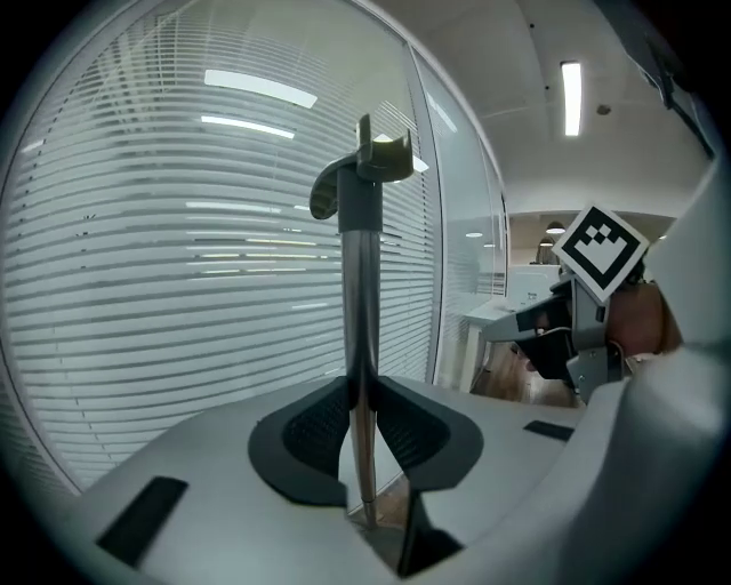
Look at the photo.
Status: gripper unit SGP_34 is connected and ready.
[request] Depth to the spot at pixel x=336, y=391, please. Give it in millimetres.
[reply] 85
[request] Can you tell how far the spot at pixel x=260, y=349 is from the camera? Give it in millimetres.
[reply] 243
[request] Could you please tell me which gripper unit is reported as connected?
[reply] SGP_34
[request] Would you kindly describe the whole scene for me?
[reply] A shiny metal pole with a curved grey-green piece at its top stands upright in the middle of a wide-angle view, passing through a gap between dark curved parts on a pale surface. Behind it is a glass partition with horizontal blinds. On the right, there is a grey mechanical device with a black-and-white square marker, and ceiling lights are visible above.
[request] In terms of distance to the camera, which is greater: the point near x=368, y=182 or the spot at pixel x=517, y=328?
[reply] spot at pixel x=517, y=328
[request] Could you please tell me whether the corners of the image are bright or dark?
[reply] The corners are dark.
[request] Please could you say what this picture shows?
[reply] It shows a wide-angle indoor view of an upright metal pole with a curved top piece, in front of a glass partition with blinds.
[request] Find the distance between the point near x=362, y=274 and the camera. Give it in millimetres.
[reply] 82
